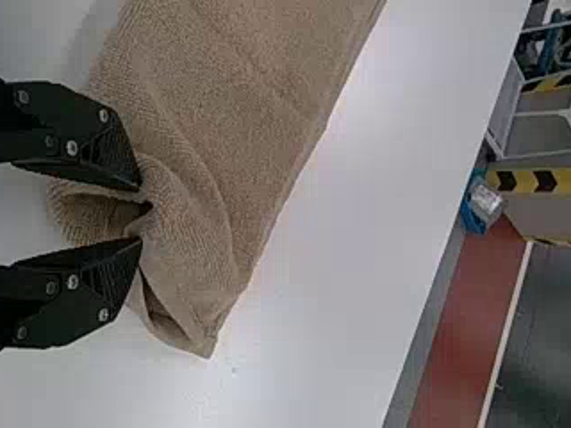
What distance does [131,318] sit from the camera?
0.240 metres

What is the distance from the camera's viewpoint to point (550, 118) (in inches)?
85.23

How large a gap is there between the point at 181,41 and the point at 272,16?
0.081 meters

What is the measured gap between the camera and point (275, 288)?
0.309 m

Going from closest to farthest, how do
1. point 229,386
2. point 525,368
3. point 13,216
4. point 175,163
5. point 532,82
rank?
point 13,216, point 175,163, point 229,386, point 532,82, point 525,368

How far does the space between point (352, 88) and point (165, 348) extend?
0.873 feet

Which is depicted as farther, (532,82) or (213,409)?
(532,82)

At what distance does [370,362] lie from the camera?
38.9 cm

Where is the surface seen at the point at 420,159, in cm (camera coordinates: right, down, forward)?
(14.6, -5.9, 42.6)

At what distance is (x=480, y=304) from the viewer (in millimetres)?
2383

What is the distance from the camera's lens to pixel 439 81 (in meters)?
0.444

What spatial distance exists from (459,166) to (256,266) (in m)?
0.315

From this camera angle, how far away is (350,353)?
37.0cm

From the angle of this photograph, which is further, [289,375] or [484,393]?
[484,393]

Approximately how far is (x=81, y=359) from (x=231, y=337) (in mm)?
102

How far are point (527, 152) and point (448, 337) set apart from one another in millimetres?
1114

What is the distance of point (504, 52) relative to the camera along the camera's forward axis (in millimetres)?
543

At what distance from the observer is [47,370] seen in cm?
21.2

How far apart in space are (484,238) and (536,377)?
1583mm

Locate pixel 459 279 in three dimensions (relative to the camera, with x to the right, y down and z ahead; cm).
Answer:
(96.7, 36.3, 218.3)

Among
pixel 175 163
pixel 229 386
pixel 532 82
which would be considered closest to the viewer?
pixel 175 163

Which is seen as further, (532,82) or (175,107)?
(532,82)

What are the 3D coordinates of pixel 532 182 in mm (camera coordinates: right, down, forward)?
(1325, -168, 2107)
